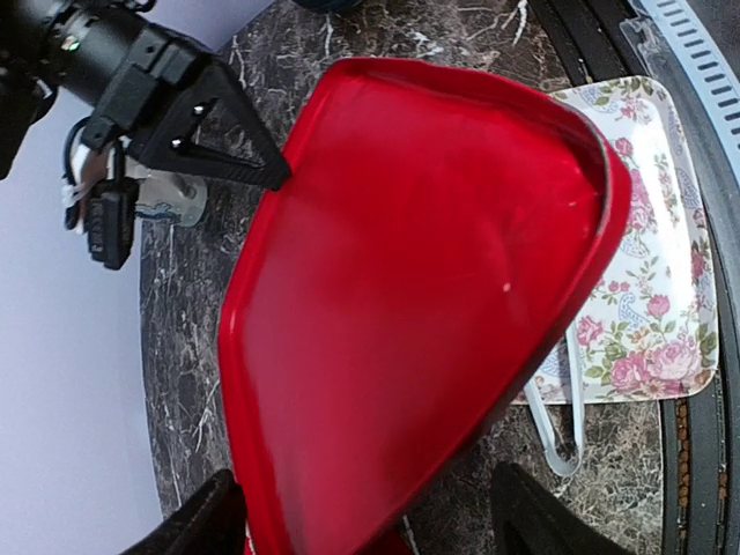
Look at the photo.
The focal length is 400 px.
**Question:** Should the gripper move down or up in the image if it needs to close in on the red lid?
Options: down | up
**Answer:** up

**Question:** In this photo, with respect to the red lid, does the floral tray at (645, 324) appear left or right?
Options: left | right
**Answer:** right

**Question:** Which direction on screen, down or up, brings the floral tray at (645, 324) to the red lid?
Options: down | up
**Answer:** up

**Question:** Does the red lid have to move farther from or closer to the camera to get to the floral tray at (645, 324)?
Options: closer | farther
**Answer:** farther

